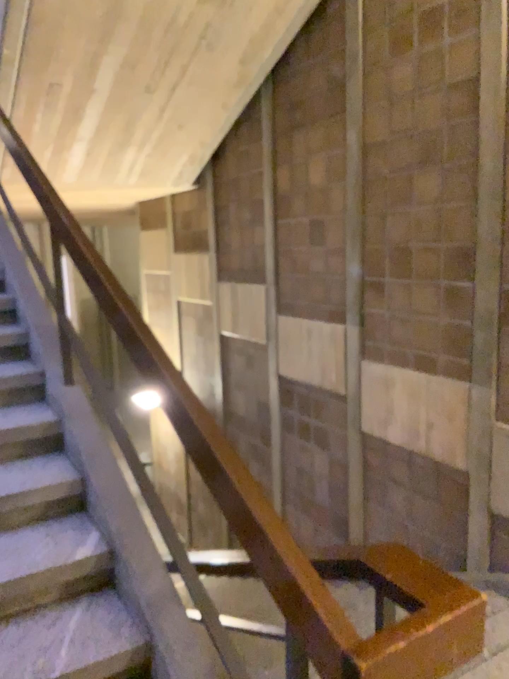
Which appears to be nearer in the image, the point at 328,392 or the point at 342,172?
the point at 342,172

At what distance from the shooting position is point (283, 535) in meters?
1.12

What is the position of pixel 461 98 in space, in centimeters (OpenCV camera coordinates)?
(128, -143, 352)

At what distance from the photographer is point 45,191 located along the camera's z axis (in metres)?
2.50

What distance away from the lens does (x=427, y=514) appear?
415cm

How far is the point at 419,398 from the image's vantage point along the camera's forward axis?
4.10 metres

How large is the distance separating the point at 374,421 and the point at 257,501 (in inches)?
137

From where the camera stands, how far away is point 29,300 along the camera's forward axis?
10.1 ft

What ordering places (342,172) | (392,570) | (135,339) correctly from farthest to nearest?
1. (342,172)
2. (135,339)
3. (392,570)

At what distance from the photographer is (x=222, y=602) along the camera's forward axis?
9.29ft

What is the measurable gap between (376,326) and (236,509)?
3368mm

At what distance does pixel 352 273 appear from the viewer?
459 cm

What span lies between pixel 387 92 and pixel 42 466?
3344mm

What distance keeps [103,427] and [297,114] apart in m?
3.70

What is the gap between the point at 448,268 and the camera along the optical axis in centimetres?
376

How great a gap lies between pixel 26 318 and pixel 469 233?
8.73ft

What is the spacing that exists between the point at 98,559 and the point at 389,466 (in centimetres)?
294

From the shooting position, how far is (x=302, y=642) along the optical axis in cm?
106

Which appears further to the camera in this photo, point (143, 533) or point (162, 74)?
point (162, 74)

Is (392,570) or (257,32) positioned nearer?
(392,570)

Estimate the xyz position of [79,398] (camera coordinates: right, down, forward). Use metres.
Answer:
(-0.75, 0.28, 2.47)

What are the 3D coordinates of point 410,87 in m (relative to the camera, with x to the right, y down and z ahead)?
(1.06, -1.64, 3.86)

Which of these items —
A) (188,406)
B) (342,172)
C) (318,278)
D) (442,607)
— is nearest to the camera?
(442,607)
